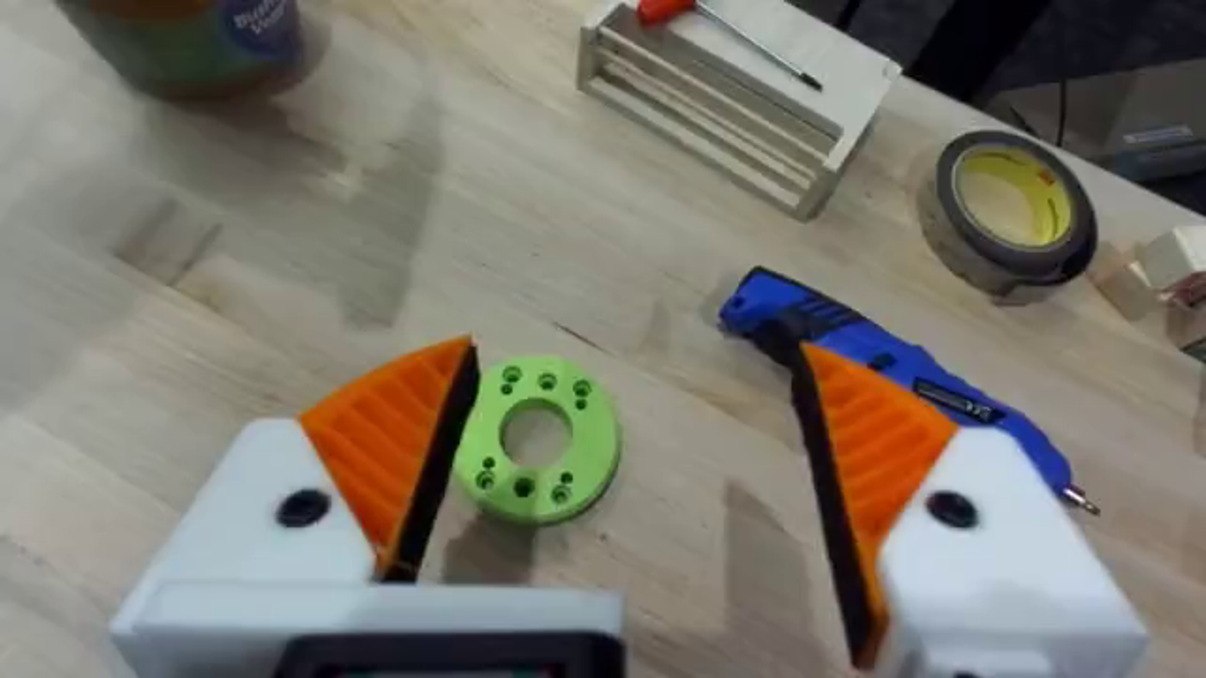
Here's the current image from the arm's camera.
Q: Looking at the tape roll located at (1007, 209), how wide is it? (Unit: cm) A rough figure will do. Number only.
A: 11
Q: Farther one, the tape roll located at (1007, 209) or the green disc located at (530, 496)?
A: tape roll
